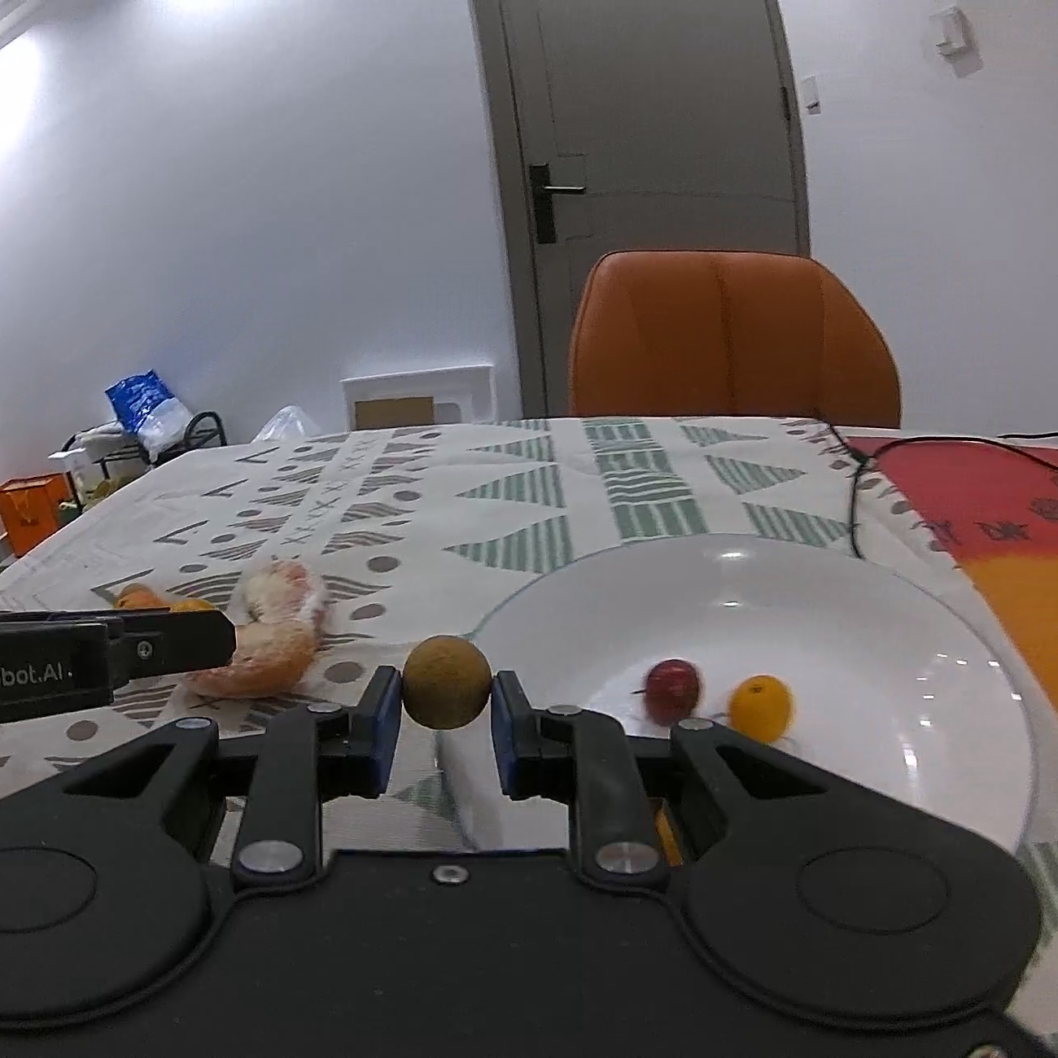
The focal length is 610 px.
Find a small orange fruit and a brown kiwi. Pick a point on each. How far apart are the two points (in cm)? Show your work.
Small orange fruit: at (762, 706), depth ≈ 17.9 cm
Brown kiwi: at (447, 692), depth ≈ 12.6 cm
Difference in the image plane ≈ 10.8 cm
Depth difference = 17.9 - 12.6 = 5.3 cm
Straight-line distance = √(difference in the image plane² + depth difference²) = √(10.8² + 5.3²) = 12.0 cm
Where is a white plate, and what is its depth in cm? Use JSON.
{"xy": [841, 586], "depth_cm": 21.8}
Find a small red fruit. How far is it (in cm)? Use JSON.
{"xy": [672, 688], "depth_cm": 19.7}
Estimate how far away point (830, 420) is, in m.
0.69
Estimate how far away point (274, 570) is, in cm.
32.8
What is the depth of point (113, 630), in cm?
11.8
